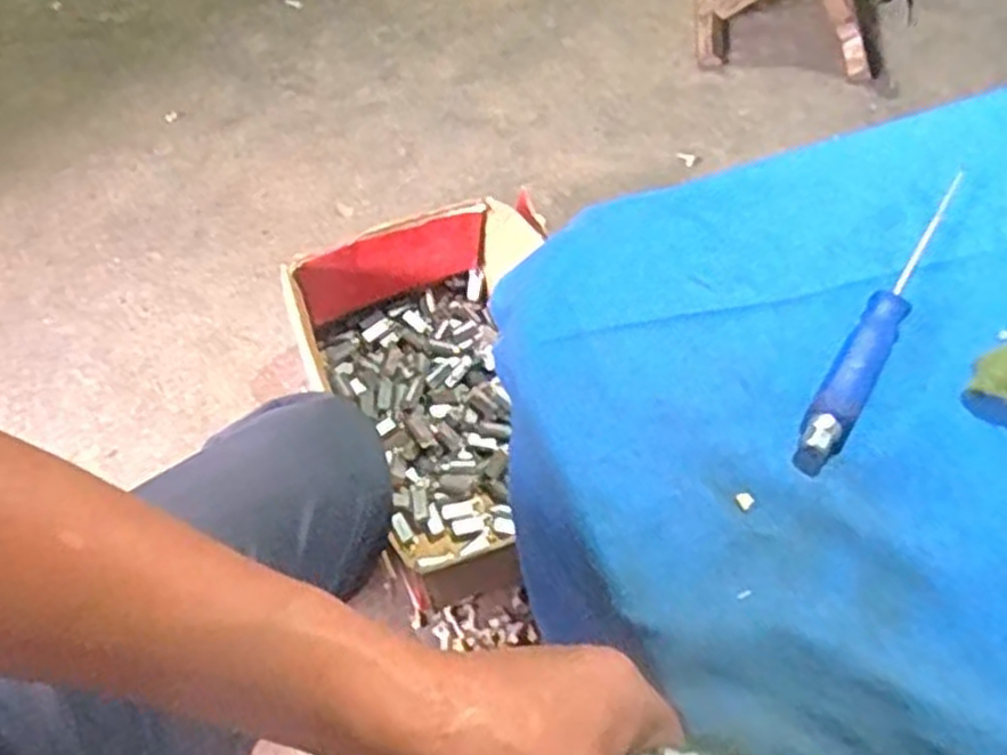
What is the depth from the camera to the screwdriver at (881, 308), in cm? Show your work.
Opposite edges: (964, 175), (801, 474)
Real size across the view ≈ 16.2 cm
Apparent size = sqrt((964 - 801)^2 + (474 - 175)^2) = 341 px
Focal length ≈ 850 px
Depth = focal length * real size / apparent size = 850 * 16.2 / 341 = 40.4 cm
